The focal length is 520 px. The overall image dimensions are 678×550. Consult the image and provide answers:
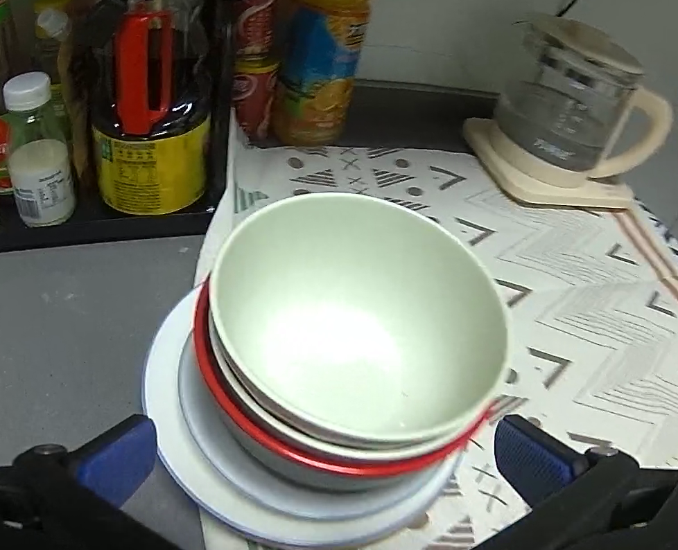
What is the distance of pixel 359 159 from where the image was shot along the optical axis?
549mm

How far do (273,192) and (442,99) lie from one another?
29.2 centimetres

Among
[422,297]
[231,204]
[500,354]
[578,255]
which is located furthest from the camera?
[578,255]

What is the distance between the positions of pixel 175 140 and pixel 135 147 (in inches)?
1.21

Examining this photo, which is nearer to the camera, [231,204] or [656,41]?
[231,204]

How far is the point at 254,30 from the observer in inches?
17.99

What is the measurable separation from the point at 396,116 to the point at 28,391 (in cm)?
51.3

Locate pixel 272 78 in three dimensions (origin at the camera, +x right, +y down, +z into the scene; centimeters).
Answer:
(-6.8, -20.2, 50.1)

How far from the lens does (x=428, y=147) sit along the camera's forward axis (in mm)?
596

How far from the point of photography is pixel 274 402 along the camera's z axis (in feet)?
0.647

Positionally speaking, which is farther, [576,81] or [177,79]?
[576,81]

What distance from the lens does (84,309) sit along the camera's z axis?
14.06 inches

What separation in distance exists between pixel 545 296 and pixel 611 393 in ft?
0.368

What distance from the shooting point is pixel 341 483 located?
0.739 feet

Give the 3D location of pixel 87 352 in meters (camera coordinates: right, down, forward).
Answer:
(-0.178, 0.054, 0.332)

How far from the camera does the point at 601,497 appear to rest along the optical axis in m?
0.075

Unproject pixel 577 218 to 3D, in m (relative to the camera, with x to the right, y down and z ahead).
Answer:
(0.286, -0.069, 0.572)

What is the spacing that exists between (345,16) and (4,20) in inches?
11.97

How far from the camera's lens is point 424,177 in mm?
552

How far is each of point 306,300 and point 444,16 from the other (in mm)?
451

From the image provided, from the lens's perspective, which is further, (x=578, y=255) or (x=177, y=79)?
(x=578, y=255)

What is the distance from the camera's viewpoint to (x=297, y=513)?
24.4 cm

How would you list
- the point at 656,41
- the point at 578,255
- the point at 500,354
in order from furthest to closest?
the point at 656,41
the point at 578,255
the point at 500,354
